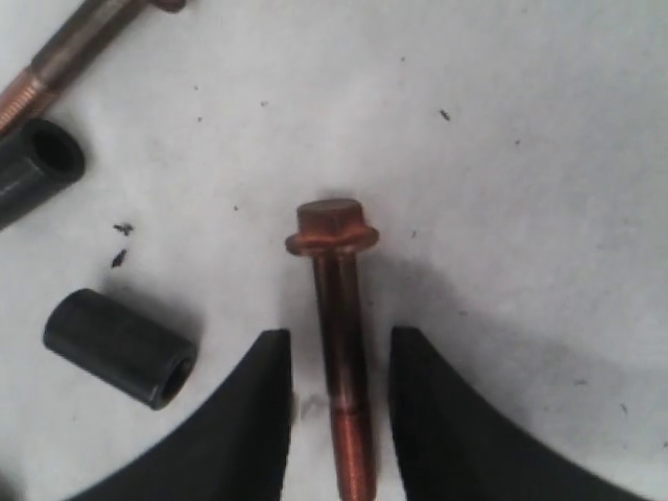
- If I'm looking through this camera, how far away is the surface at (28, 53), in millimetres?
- roughly 137 millimetres
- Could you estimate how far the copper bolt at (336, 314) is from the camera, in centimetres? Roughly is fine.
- roughly 11 centimetres
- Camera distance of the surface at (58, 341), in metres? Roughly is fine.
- roughly 0.13 metres
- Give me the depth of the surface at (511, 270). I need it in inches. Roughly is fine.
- roughly 5 inches
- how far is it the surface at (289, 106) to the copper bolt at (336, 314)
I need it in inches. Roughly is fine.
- roughly 2 inches
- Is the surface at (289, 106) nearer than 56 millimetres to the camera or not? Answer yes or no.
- no
